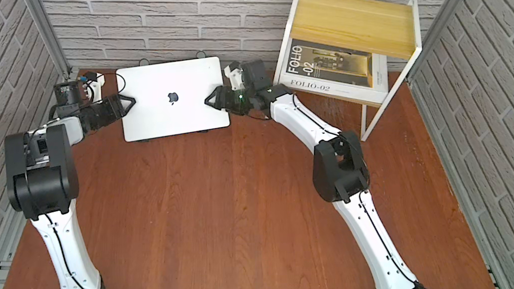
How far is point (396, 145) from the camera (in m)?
1.051
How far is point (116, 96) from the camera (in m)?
0.956
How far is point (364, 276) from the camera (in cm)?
83.2
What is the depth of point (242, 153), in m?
1.029
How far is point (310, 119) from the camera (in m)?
0.773
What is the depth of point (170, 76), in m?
1.069
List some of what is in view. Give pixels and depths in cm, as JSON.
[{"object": "Folio-02 book", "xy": [309, 66], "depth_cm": 96.6}]
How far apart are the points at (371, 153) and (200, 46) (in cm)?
61.3
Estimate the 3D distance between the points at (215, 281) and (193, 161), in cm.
31.5
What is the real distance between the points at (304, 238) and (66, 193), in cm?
57.3
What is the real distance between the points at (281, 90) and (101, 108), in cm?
45.7
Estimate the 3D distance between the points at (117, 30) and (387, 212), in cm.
92.7
